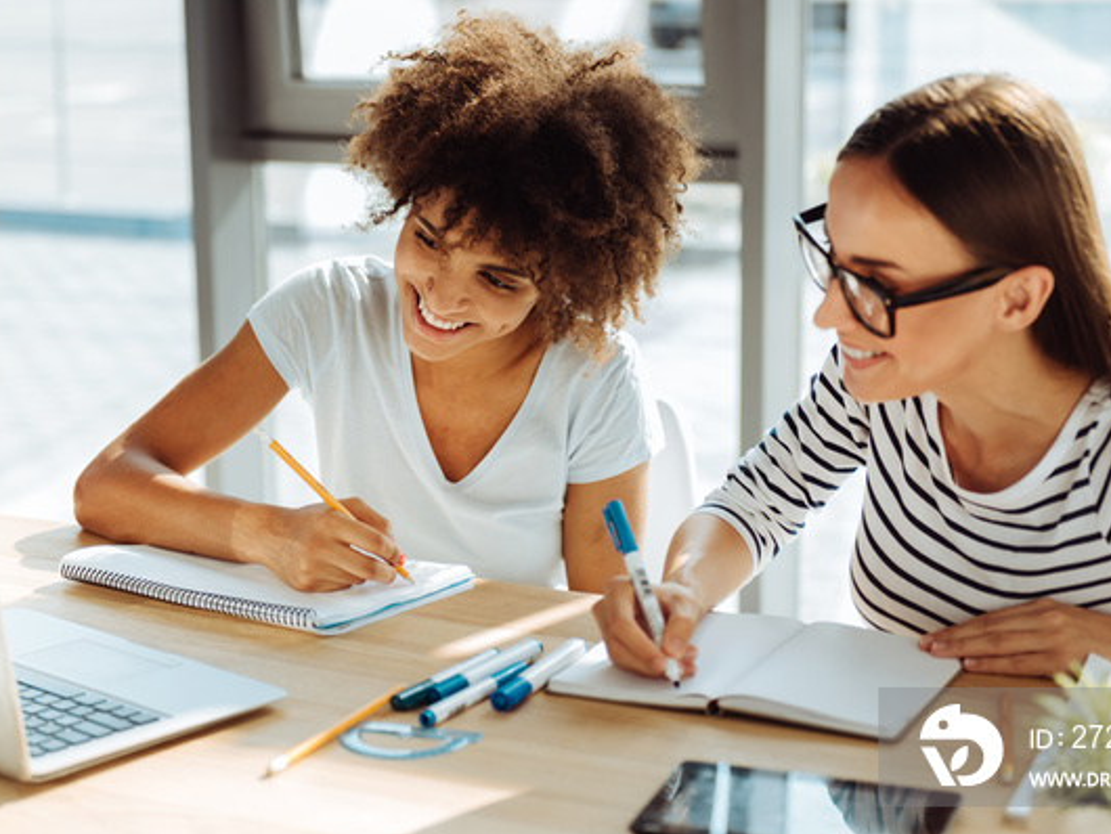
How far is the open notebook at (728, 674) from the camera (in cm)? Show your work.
Opposite edges: (550, 690), (958, 664)
Real span across the view ≈ 34.4 cm
Span in pixels = √((958 − 550)² + (690 − 664)²) = 409 px
Focal length ≈ 1510 px
Distance = focal length × real span / span in pixels = 1510 × 34.4 / 409 = 127.0 cm
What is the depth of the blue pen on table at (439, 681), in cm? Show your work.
Opposite edges: (390, 706), (500, 653)
Real span across the view ≈ 10.1 cm
Span in pixels = √((500 − 390)² + (706 − 653)²) = 122 px
Distance = focal length × real span / span in pixels = 1510 × 10.1 / 122 = 125.0 cm
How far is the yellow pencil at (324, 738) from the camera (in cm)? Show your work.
Opposite edges: (265, 771), (403, 689)
Real span across the view ≈ 12.5 cm
Span in pixels = √((403 − 265)² + (771 − 689)²) = 161 px
Distance = focal length × real span / span in pixels = 1510 × 12.5 / 161 = 117.2 cm
